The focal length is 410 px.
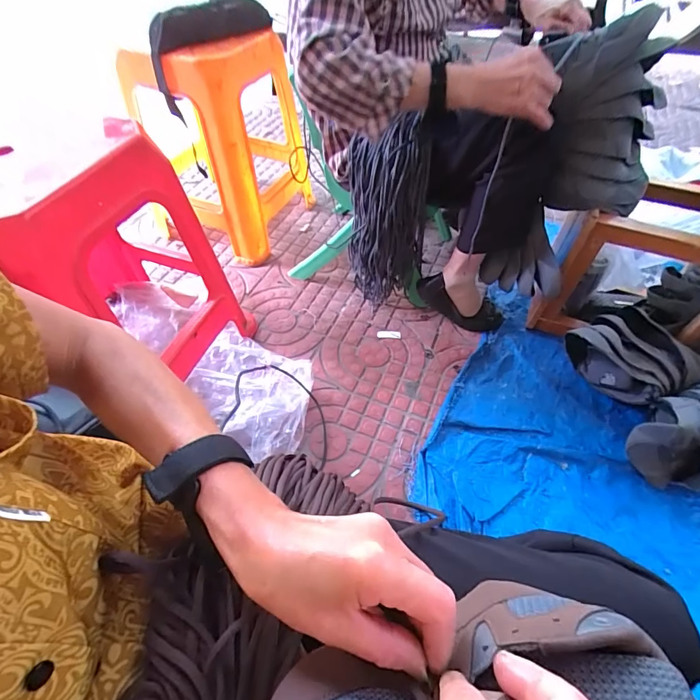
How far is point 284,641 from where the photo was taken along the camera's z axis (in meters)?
0.265

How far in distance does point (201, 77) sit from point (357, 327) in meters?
0.594

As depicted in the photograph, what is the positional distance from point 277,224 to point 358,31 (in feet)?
2.423

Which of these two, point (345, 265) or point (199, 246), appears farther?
point (345, 265)

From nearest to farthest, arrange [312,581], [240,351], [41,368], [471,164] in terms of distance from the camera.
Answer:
[312,581] < [41,368] < [471,164] < [240,351]

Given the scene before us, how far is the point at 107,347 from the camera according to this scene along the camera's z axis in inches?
11.06

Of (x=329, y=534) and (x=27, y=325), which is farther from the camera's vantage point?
(x=27, y=325)

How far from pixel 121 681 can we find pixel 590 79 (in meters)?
0.892

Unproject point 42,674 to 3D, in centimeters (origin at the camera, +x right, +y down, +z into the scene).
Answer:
(-15.0, 15.9, 19.8)

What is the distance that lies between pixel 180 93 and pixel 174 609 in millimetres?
903

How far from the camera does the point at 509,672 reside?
6.83 inches

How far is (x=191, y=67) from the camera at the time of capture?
765mm

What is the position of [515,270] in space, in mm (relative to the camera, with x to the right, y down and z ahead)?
(344, -165, 842)

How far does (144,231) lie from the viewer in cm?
111.0

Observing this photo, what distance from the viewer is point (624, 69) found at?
62.4 cm

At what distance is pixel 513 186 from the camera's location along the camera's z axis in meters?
0.708

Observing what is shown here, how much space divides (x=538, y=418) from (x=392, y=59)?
2.242 feet

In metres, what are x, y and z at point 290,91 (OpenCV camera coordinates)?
(-0.142, -0.615, 0.964)

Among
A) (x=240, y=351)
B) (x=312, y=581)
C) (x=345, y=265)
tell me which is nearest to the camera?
(x=312, y=581)

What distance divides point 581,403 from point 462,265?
381 millimetres

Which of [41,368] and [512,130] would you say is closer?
[41,368]

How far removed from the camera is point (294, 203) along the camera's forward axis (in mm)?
1192

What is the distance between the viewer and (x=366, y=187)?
751 millimetres
